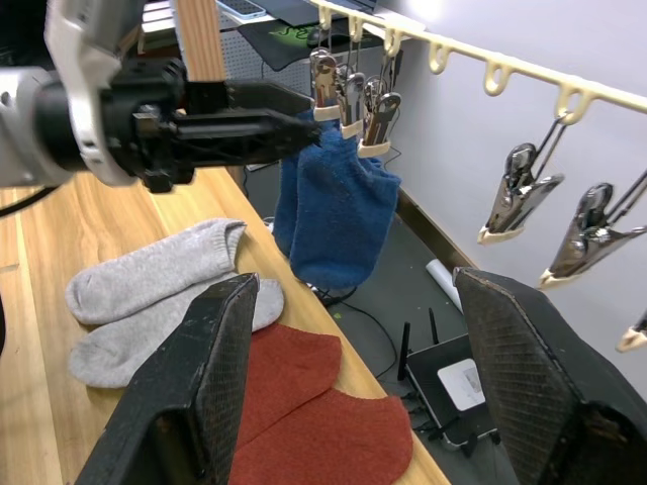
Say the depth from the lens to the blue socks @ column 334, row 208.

Roughly 28.2 centimetres from the viewpoint.

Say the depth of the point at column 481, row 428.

Roughly 91.7 centimetres from the viewpoint.

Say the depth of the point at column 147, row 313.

Roughly 35.6 centimetres from the viewpoint.

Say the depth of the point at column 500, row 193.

Roughly 16.5 centimetres from the viewpoint.

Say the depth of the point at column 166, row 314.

Roughly 35.7 centimetres from the viewpoint.

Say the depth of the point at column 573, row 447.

Roughly 6.1 centimetres from the viewpoint.

